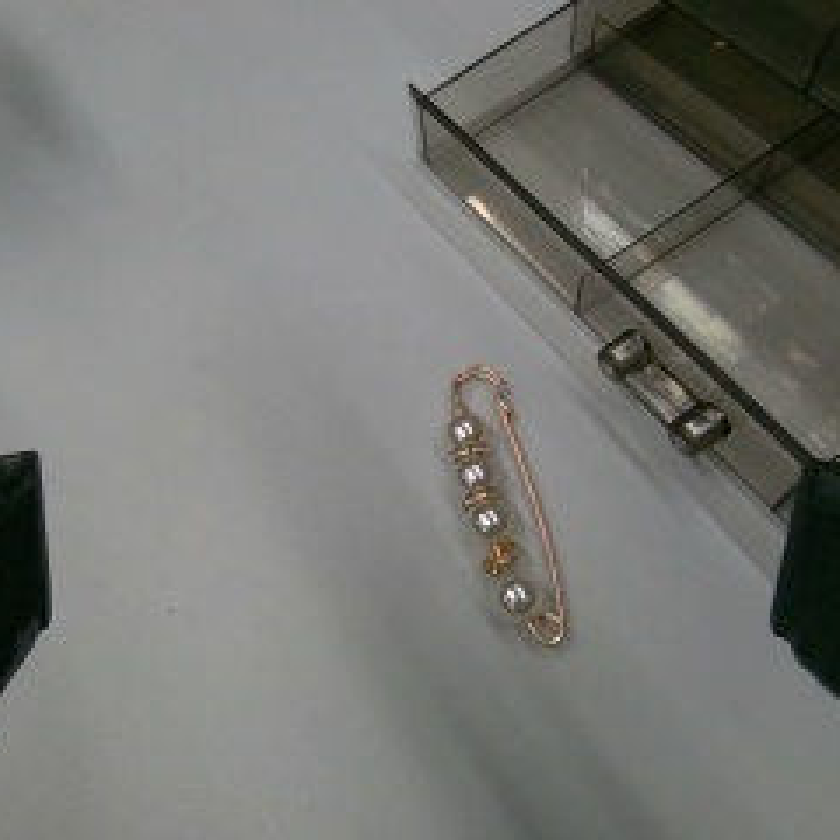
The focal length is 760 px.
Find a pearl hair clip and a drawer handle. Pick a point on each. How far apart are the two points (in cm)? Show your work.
Pearl hair clip: at (519, 600), depth: about 17.7 cm
Drawer handle: at (694, 425), depth: about 17.7 cm
Offset across the image: about 5.8 cm
Depth offset = 17.7 - 17.7 = 0.0 cm
Straight-line distance = sqrt(offset across the image^2 + depth offset^2) = sqrt(5.8^2 + 0.0^2) = 5.8 cm
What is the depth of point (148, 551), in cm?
20.7
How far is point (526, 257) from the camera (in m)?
0.223
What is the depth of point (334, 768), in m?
0.175
